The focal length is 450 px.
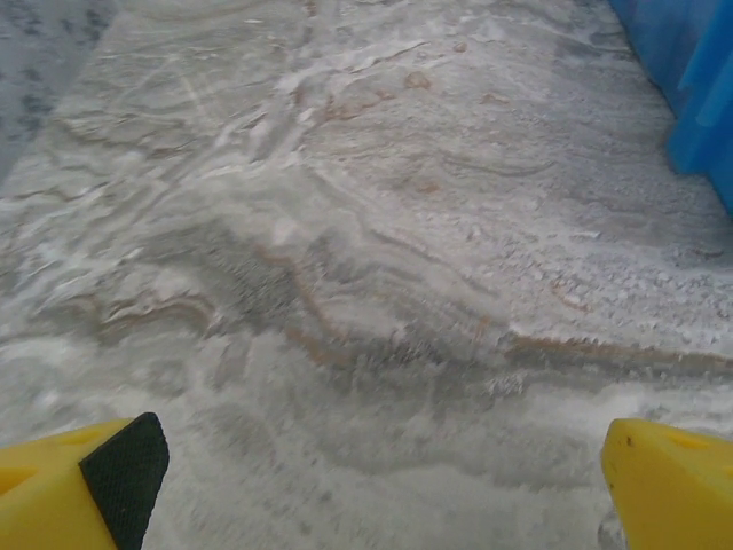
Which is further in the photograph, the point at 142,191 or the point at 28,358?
the point at 142,191

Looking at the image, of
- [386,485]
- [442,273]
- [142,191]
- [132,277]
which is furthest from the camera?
[142,191]

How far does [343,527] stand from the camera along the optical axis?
0.443 ft

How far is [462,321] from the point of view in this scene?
16.3 centimetres

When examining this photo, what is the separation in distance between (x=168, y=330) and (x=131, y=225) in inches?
2.72

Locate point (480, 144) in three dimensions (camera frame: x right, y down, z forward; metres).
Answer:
(0.049, -0.060, 0.205)

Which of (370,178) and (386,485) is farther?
(370,178)

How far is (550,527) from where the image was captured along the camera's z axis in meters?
0.13

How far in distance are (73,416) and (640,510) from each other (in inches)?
7.37

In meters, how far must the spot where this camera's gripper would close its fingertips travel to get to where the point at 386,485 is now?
0.06

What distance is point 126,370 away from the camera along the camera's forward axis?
177 mm

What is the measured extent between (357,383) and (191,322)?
7.6cm

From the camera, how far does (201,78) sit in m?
0.28

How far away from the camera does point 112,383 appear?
175 millimetres

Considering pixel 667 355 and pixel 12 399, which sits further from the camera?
pixel 12 399

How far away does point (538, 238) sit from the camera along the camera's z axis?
0.571 ft

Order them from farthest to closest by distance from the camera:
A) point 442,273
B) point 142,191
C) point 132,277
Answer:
point 142,191 → point 132,277 → point 442,273

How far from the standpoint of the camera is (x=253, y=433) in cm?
15.5

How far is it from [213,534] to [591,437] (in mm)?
121

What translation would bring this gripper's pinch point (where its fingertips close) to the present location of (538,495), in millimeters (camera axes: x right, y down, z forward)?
(47, 29, 37)

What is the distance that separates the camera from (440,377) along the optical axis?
0.503ft

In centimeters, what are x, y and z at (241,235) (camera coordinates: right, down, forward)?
(-5.9, -1.8, 20.3)

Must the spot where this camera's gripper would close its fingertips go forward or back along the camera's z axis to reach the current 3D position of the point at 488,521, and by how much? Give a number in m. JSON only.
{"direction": "forward", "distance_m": 0.036}

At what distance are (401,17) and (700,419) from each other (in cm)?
25.5

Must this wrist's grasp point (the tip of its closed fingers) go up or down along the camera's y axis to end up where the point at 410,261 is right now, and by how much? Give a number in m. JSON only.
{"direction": "up", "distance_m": 0.041}

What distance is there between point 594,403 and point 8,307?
0.817 ft

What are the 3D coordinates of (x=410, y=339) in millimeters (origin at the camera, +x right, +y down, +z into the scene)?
(14, 23, 162)
